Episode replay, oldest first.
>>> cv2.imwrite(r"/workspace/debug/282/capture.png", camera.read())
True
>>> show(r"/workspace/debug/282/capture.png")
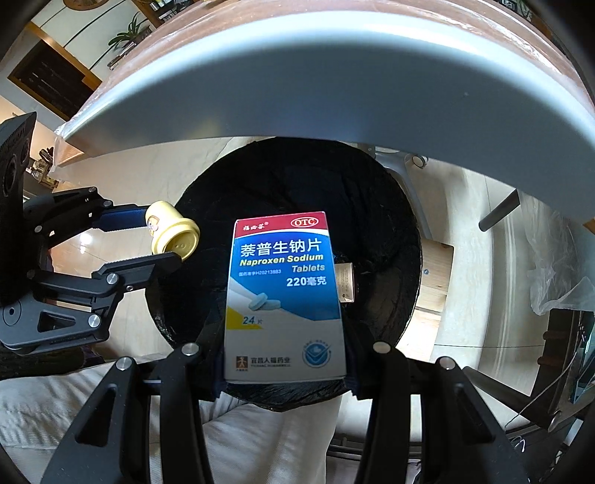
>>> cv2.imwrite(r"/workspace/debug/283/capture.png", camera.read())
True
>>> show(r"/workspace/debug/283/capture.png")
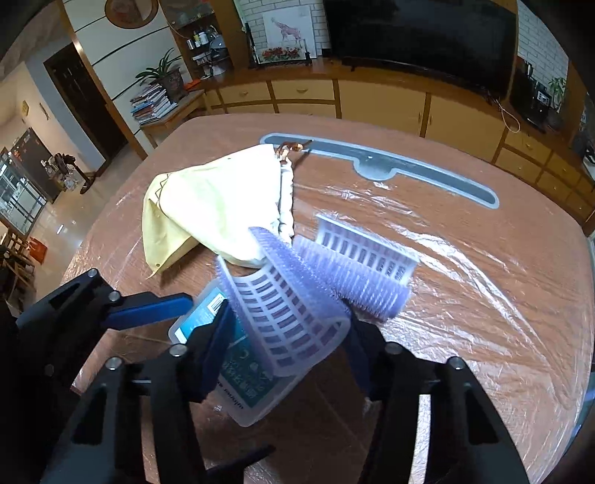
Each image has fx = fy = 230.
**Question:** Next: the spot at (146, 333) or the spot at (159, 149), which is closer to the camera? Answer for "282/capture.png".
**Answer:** The spot at (146, 333), I think.

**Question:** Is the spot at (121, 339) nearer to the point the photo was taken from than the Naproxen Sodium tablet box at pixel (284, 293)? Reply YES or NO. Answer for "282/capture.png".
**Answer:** NO

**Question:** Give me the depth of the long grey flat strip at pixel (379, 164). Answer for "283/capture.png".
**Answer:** Somewhere near 20.2 centimetres.

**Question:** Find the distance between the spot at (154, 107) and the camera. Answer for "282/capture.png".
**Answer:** Maybe 6.1 centimetres.

